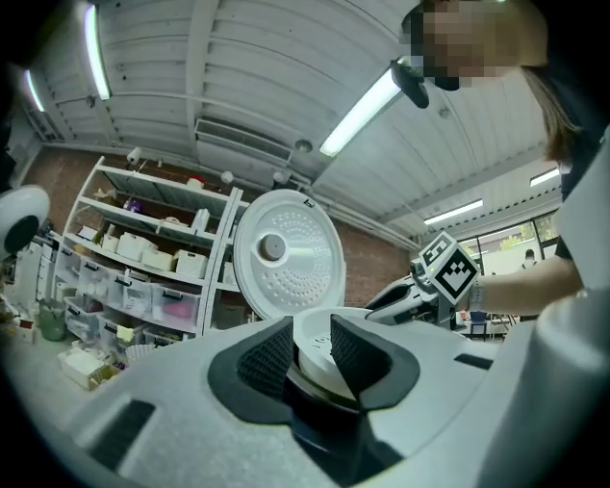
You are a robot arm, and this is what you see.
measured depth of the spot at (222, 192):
1897 millimeters.
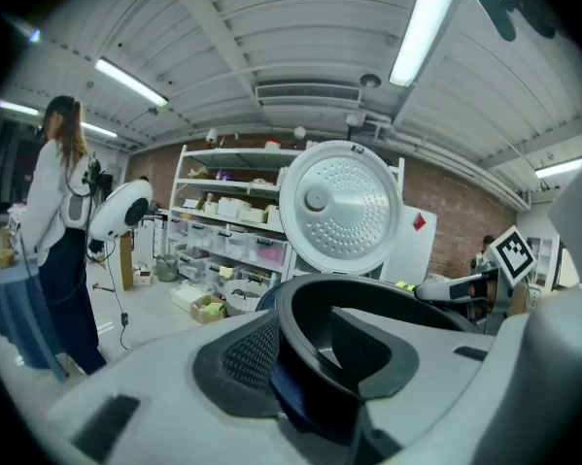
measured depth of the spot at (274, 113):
1688 millimeters.
